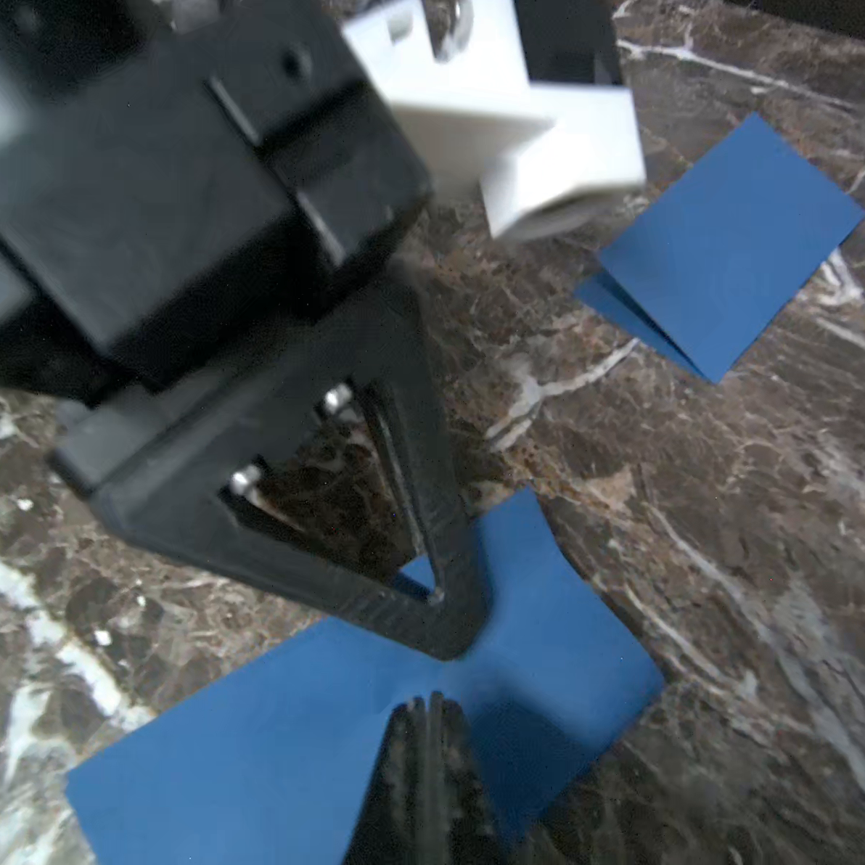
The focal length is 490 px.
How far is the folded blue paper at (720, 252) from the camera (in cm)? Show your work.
Actual span ≈ 6.0 cm
Opposite edges: (659, 198), (782, 308)
Span in the image = √((782 − 659)² + (308 − 198)²) = 165 px
Distance from the camera = focal length × actual span ÷ span in the image = 490 × 6.0 ÷ 165 = 17.8 cm
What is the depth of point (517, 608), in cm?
12.3
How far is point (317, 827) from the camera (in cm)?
10.5
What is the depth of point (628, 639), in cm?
12.1
